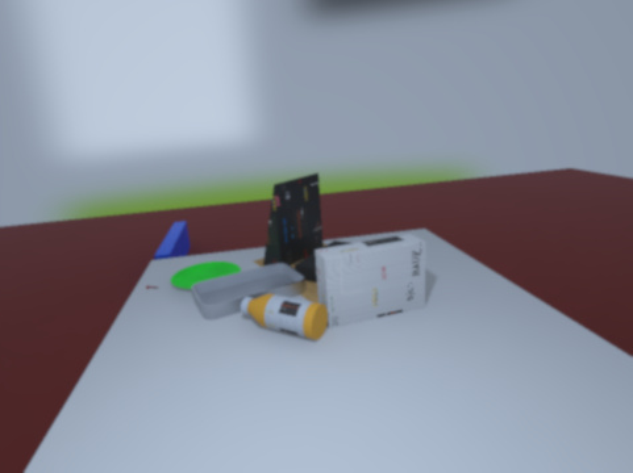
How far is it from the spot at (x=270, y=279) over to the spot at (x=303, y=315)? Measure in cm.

approx. 26.1 cm

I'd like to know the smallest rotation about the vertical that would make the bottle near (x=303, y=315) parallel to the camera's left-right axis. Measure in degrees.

approx. 28 degrees

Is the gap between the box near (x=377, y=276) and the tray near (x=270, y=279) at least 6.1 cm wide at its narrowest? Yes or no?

yes

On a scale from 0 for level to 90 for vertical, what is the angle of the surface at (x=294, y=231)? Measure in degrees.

approx. 90 degrees

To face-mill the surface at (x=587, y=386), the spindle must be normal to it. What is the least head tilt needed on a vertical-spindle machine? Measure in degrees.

approx. 0 degrees

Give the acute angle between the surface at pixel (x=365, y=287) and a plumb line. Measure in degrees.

approx. 0 degrees

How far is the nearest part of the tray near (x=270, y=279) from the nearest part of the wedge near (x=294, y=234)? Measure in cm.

approx. 2.7 cm

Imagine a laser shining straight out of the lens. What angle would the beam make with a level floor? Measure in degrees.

approx. 18 degrees

